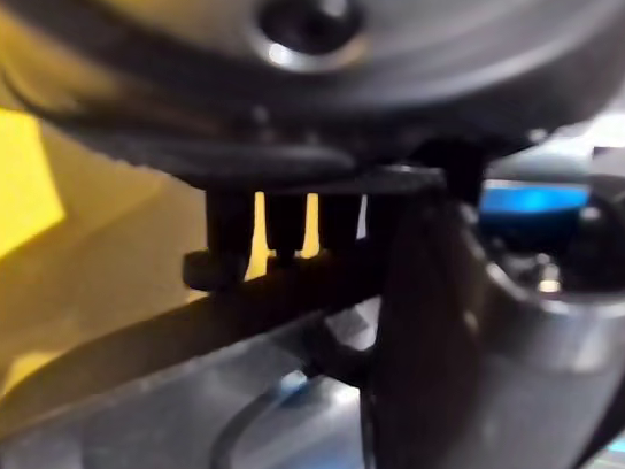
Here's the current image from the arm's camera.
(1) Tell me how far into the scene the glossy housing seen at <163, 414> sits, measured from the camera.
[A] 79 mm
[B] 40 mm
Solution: A
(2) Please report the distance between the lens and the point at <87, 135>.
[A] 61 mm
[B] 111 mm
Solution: A
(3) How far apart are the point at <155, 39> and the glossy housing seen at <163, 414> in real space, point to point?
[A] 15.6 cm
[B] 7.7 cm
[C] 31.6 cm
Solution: B
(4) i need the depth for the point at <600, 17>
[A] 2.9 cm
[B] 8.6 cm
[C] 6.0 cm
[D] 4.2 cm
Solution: D
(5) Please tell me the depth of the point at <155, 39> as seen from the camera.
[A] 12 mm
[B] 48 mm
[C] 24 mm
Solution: B
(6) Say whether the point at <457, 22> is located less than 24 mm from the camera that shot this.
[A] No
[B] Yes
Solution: A
